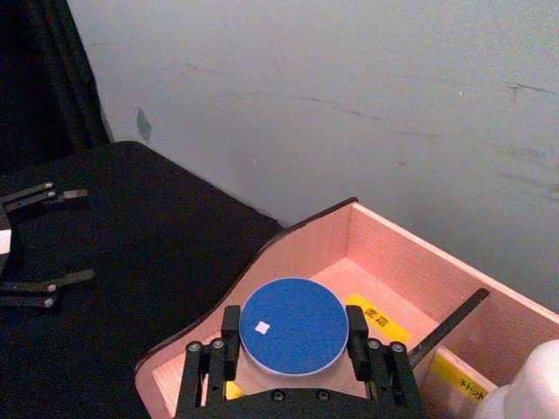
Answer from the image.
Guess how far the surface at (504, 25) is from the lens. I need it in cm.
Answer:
21 cm
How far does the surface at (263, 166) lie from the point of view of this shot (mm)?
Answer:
458 mm
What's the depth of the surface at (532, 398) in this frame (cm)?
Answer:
10 cm
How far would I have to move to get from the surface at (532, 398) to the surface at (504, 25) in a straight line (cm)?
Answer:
21 cm
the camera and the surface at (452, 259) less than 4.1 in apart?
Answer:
nope
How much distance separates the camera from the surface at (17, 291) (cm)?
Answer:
23 cm
